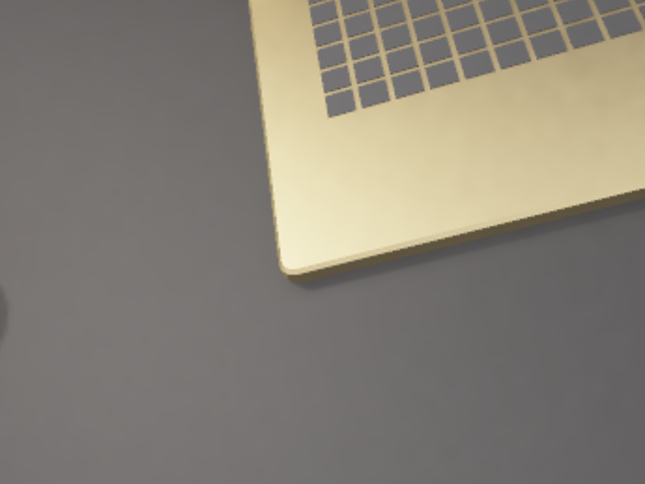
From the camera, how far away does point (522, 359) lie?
412 mm

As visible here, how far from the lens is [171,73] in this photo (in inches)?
22.74

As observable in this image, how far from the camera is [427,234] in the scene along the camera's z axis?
1.466ft

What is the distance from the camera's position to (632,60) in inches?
18.63

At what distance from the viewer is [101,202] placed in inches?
20.93
